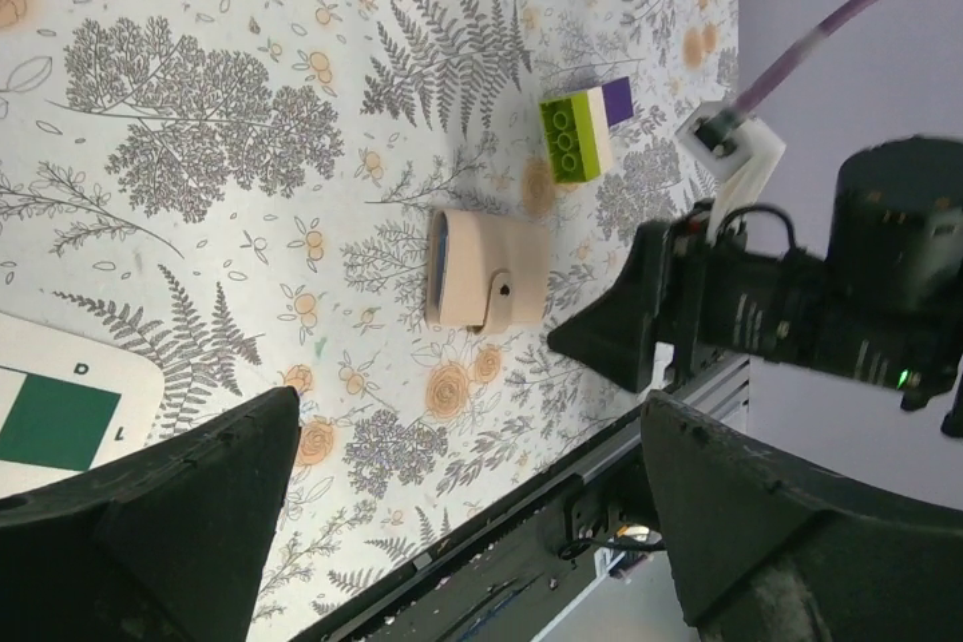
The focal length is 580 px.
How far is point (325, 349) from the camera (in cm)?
33.7
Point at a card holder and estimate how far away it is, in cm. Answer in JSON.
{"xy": [487, 264], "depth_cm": 39.3}
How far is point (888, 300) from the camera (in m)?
0.247
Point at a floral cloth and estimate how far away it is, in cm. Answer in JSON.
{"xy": [187, 159], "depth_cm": 27.3}
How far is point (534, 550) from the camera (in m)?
0.500
